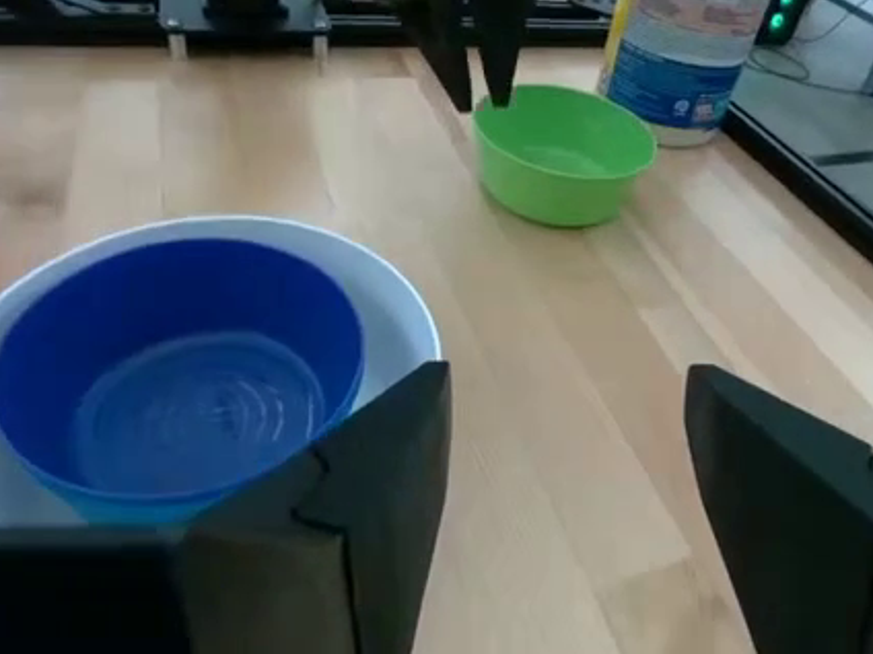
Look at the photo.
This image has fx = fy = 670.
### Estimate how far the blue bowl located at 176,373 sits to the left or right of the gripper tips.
Roughly 152 millimetres to the left for the blue bowl located at 176,373.

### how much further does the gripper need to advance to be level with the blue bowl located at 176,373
Looks like 150 millimetres.

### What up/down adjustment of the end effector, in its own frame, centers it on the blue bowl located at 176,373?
In gripper coordinates, the vertical correction needed to align with the blue bowl located at 176,373 is 77 millimetres down.

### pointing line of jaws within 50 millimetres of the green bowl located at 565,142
yes

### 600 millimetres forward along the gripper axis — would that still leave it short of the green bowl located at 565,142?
no

